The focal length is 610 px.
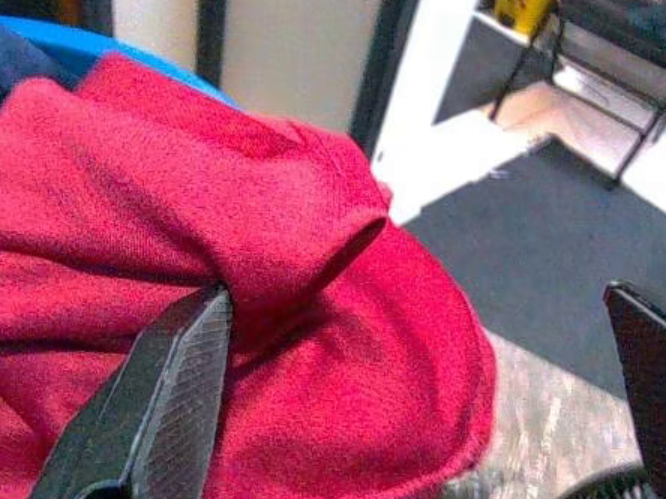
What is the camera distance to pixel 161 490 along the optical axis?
0.074 m

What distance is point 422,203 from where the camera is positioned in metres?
1.270

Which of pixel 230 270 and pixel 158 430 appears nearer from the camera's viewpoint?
pixel 158 430

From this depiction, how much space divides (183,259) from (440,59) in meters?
1.094

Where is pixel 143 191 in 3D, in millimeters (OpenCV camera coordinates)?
(-34, -11, 111)

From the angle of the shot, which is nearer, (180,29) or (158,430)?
(158,430)

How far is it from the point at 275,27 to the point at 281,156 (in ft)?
2.600

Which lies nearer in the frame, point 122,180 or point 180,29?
point 122,180

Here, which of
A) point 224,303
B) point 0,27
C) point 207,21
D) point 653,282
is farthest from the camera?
point 653,282

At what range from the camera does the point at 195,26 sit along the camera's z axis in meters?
0.847

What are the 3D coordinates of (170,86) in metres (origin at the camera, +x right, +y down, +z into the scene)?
(-0.043, -0.044, 0.162)

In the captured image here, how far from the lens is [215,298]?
0.332 ft

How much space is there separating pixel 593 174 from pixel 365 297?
1.466 m

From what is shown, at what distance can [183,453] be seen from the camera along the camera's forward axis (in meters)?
0.082

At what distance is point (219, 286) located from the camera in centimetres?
10.6

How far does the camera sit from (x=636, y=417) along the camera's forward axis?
0.319 feet

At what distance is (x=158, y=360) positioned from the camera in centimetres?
8.4

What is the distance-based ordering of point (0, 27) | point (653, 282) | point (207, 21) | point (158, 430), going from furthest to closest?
1. point (653, 282)
2. point (207, 21)
3. point (0, 27)
4. point (158, 430)

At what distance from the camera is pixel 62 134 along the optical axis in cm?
12.1

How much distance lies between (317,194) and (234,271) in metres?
0.022

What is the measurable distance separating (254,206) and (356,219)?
0.74 inches

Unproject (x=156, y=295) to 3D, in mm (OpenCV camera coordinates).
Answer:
(-31, 8, 109)

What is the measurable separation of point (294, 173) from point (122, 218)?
0.107 feet
